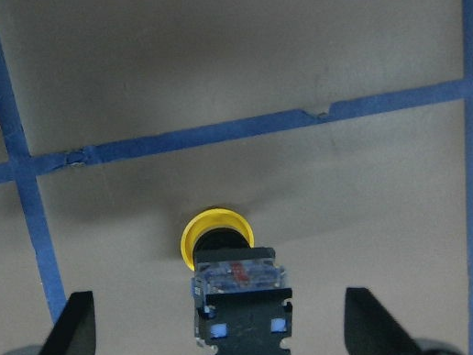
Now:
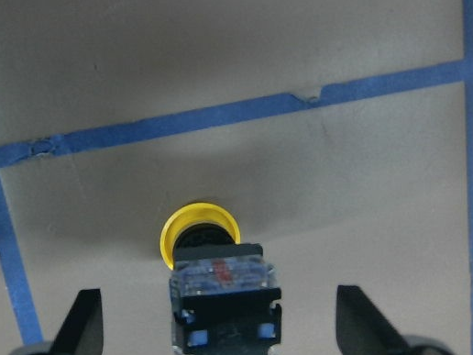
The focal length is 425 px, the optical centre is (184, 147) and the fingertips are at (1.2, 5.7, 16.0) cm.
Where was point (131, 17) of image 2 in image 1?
[157, 41]
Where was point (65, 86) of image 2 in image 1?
[97, 103]
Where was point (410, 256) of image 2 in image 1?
[412, 258]
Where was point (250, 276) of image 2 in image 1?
[265, 277]
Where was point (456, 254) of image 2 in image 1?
[456, 257]
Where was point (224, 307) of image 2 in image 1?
[241, 304]
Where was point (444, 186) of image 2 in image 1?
[443, 195]
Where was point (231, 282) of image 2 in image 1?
[248, 283]
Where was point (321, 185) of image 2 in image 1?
[329, 194]
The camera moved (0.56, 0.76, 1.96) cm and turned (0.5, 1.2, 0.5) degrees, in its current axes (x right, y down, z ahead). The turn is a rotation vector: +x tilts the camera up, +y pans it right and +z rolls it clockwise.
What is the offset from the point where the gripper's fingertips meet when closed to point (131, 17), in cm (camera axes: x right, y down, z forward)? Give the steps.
In image 1: (157, 41)
Lens distortion: small
Corrected for the turn = (157, 41) rotated by (-0.5, -1.2, -0.5) degrees = (147, 45)
Shift in y = 45 - 17 = 28 px
Pixels from centre = 45 - 147 = -102 px
Depth = (focal length * move down - pixels from centre * move ahead) / shift = (425 * 0.76 - (-102) * 1.96) / 28 = (323 - (-199.92)) / 28 = 522.92 / 28 = 18.7 cm
Right of the camera = (x - centre x) * depth / focal length = (131 - 184) * 18.7 / 425 = -2.3 cm
Down from the camera = (y - centre y) * depth / focal length = (17 - 147) * 18.7 / 425 = -5.7 cm
Offset = (right, down, depth) - fingertips = (-2.3, -5.7, 18.7) - (1.2, 5.7, 16.0) = (-3.5, -11.4, 2.7) cm
Between the fingers? no
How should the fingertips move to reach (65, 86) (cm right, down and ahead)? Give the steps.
In image 1: (97, 103)
Lens distortion: small
Corrected for the turn = (97, 103) rotated by (-0.5, -1.2, -0.5) degrees = (87, 107)
Shift in x = 87 - 65 = 22 px
Pixels from centre = 87 - 184 = -97 px
Depth = (focal length * move right - pixels from centre * move ahead) / shift = (425 * 0.56 - (-97) * 1.96) / 22 = (238 - (-190.12)) / 22 = 428.12 / 22 = 19.5 cm
Right of the camera = (x - centre x) * depth / focal length = (65 - 184) * 19.5 / 425 = -5.5 cm
Down from the camera = (y - centre y) * depth / focal length = (86 - 147) * 19.5 / 425 = -2.8 cm
Offset = (right, down, depth) - fingertips = (-5.5, -2.8, 19.5) - (1.2, 5.7, 16.0) = (-6.7, -8.5, 3.5) cm
Between the fingers? no
